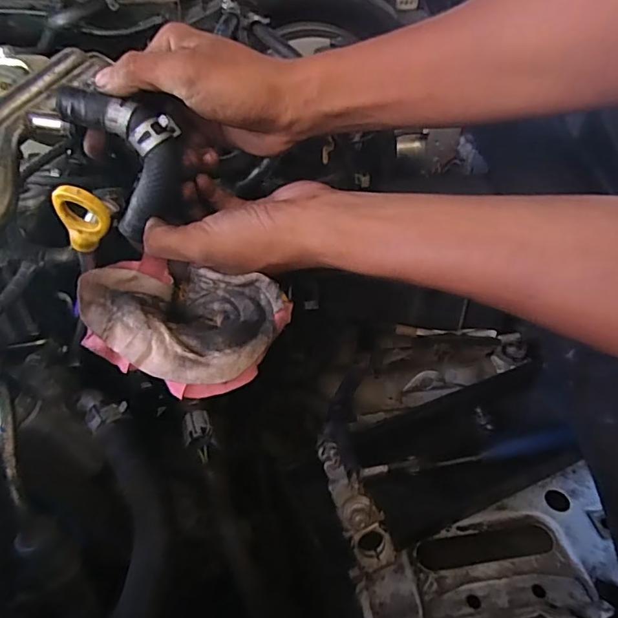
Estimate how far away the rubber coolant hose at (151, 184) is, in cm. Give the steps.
Edges: (60, 88), (141, 246)
Actual span: about 12.5 cm
Apparent span = sqrt((141 - 60)^2 + (246 - 88)^2) = 178 px
Focal length: about 490 px
Distance = focal length * actual span / apparent span = 490 * 12.5 / 178 = 34.4 cm
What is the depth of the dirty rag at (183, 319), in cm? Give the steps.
Edges: (76, 291), (289, 322)
Actual span: about 13.6 cm
Apparent span = sqrt((289 - 76)^2 + (322 - 291)^2) = 215 px
Distance = focal length * actual span / apparent span = 490 * 13.6 / 215 = 31.0 cm
